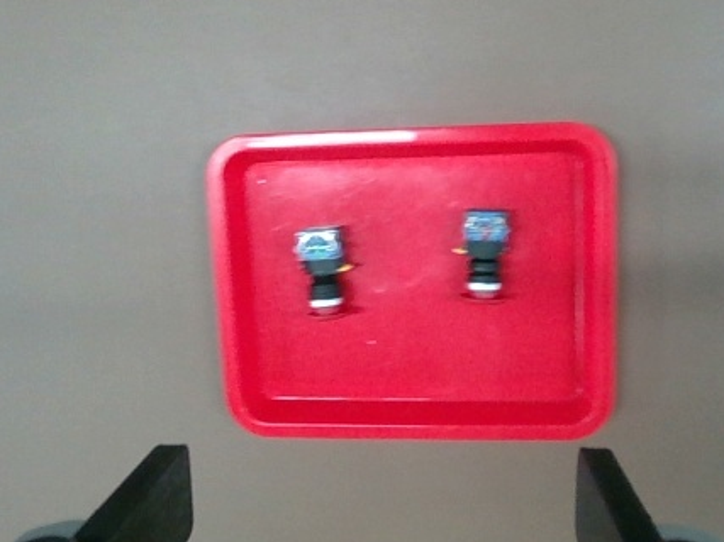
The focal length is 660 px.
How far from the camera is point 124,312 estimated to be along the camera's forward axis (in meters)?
0.634

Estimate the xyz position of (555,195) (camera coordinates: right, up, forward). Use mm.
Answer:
(163, 63, 538)

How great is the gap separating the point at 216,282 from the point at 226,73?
0.606 feet

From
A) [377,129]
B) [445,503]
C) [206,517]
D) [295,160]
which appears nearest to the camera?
[377,129]

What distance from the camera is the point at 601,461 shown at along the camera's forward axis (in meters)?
0.138

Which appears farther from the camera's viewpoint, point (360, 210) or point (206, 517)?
point (206, 517)

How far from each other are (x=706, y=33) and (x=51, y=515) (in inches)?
29.56

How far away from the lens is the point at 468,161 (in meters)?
0.547

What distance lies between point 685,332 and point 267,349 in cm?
37.0

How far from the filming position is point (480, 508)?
1.994ft

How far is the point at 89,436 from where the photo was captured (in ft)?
2.186

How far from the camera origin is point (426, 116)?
1.796 feet

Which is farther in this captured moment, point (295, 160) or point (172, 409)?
point (172, 409)

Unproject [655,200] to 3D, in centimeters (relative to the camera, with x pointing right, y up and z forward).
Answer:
(24.5, 5.8, 52.5)

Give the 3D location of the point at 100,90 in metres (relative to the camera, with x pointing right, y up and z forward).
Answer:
(-0.229, 0.160, 0.595)

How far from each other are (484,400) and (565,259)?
0.145 metres

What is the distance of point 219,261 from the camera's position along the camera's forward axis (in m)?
0.576

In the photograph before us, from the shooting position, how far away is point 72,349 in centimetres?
65.1

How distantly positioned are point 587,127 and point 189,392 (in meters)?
0.429

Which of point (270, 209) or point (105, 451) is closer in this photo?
point (270, 209)

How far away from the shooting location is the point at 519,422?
56.0 centimetres

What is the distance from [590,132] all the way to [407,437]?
0.299 meters

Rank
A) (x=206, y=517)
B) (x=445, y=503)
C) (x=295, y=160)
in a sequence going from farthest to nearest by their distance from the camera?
(x=206, y=517), (x=445, y=503), (x=295, y=160)
